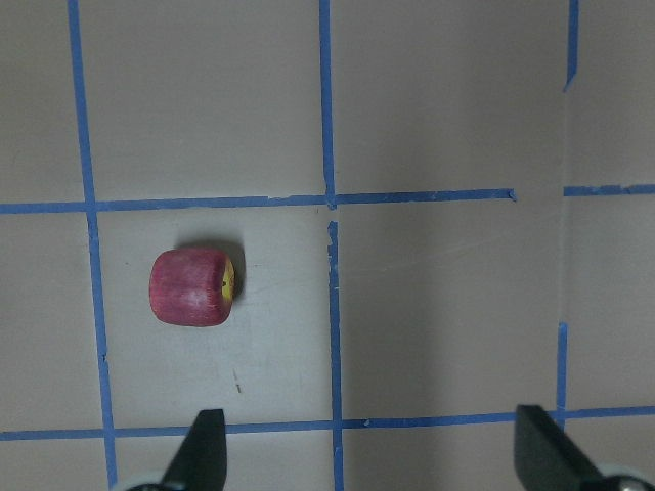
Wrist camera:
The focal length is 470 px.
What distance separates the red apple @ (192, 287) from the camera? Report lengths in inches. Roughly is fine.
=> 17
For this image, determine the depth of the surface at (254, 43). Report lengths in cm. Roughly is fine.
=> 45
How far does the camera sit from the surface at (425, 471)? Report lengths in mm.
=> 512
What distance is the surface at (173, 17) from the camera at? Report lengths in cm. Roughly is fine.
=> 45
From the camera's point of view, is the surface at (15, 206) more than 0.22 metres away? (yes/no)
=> yes
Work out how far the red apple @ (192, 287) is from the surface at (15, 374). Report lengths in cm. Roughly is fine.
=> 23
